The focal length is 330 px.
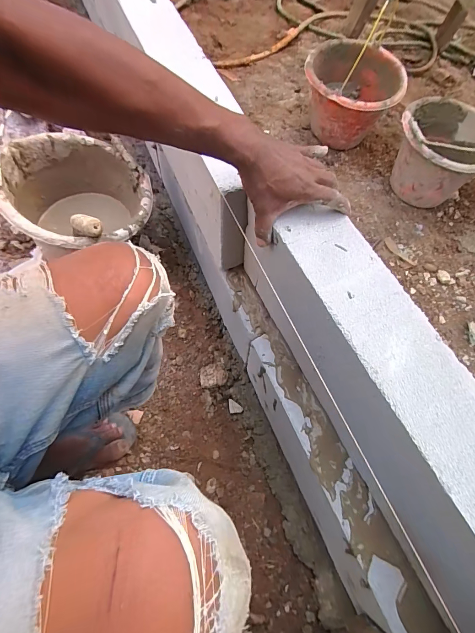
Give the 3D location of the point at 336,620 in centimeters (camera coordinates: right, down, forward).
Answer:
(16.5, 50.6, 53.2)

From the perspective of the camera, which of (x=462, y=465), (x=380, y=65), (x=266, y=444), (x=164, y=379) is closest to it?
(x=462, y=465)

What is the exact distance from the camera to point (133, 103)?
0.947 feet

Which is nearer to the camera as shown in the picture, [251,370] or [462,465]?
[462,465]

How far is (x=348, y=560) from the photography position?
53.4cm

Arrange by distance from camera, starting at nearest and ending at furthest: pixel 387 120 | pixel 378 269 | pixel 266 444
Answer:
1. pixel 378 269
2. pixel 266 444
3. pixel 387 120

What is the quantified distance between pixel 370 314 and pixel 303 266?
3.82 inches

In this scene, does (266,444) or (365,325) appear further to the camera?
(266,444)

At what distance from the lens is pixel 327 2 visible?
172.2 centimetres

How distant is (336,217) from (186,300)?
507 millimetres

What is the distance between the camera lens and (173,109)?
307 millimetres

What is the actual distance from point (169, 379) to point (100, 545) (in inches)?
21.27

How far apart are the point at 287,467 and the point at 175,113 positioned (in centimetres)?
61.1

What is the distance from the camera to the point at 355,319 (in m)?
0.364

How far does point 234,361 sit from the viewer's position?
76.4cm

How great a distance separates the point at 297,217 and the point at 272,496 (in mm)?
546

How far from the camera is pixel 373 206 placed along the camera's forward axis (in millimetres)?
1006

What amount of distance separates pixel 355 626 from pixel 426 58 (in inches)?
79.08

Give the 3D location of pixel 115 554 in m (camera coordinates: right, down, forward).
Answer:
(-0.069, 0.136, 0.191)

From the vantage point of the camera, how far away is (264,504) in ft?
2.092

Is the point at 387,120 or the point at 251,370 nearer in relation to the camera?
the point at 251,370

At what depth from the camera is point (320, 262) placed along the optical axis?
1.308ft

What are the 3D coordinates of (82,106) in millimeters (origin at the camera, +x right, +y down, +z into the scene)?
(-130, -178, 287)
